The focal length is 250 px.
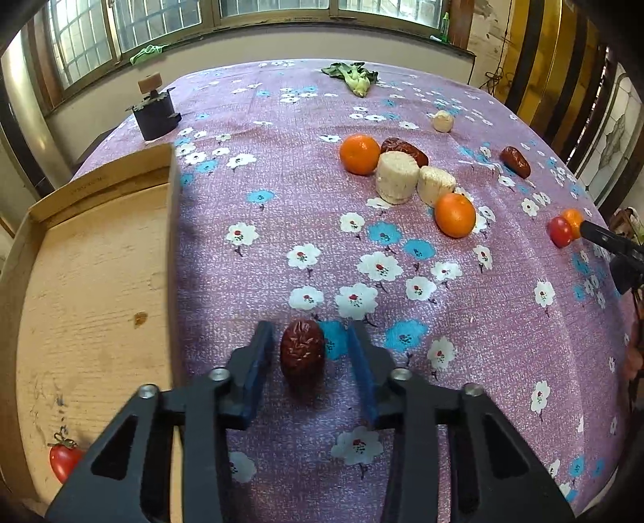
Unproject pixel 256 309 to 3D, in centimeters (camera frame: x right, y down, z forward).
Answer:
(-2.9, 2.5, 13.3)

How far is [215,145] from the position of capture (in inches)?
9.10

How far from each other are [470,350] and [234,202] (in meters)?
0.19

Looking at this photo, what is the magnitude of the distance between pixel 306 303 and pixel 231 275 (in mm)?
49

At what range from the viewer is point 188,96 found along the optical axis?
0.35 meters

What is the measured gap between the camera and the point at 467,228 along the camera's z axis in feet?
0.50

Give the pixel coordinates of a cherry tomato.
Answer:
(63, 462)

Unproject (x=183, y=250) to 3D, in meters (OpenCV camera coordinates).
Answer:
(-0.087, -0.010, 0.156)

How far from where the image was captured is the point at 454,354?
11.7cm

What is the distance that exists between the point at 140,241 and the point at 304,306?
0.449ft

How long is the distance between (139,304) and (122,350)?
0.03m

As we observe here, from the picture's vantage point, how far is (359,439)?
95mm

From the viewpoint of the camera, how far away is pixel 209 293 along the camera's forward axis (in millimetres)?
139

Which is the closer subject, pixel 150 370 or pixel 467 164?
pixel 150 370

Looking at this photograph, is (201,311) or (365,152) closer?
(201,311)

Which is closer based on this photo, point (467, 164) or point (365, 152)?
point (365, 152)

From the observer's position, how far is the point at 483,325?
0.411ft

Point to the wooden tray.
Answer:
(81,282)

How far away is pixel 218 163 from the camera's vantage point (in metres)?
0.21
